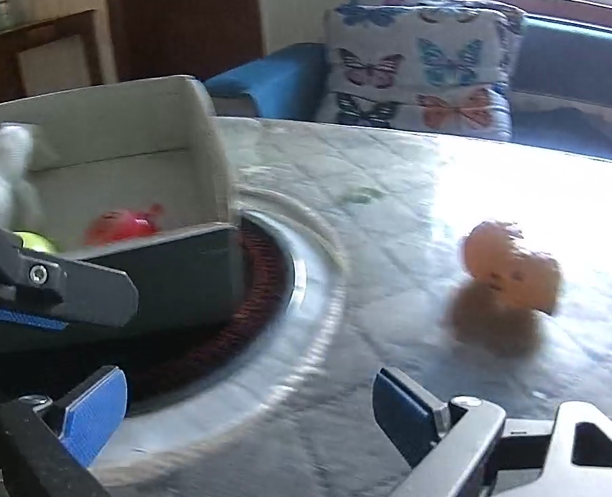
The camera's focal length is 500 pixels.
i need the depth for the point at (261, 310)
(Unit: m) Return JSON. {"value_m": 0.294}
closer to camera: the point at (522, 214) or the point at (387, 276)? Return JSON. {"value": "point at (387, 276)"}
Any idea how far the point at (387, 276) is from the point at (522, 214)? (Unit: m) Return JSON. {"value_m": 0.147}
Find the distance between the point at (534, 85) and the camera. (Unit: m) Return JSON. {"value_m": 1.572}
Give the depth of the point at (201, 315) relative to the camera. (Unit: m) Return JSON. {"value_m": 0.277}
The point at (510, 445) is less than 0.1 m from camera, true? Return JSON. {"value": true}
